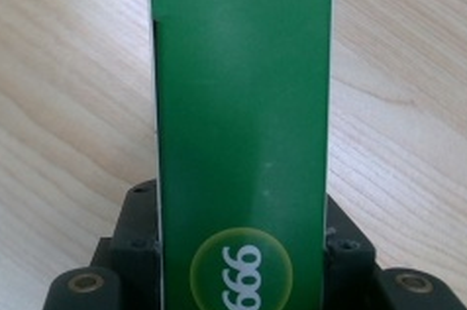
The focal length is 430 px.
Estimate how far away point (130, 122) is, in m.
0.206
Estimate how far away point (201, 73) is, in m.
0.069
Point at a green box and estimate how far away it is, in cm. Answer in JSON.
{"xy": [240, 28], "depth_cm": 6.7}
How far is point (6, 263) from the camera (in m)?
0.213
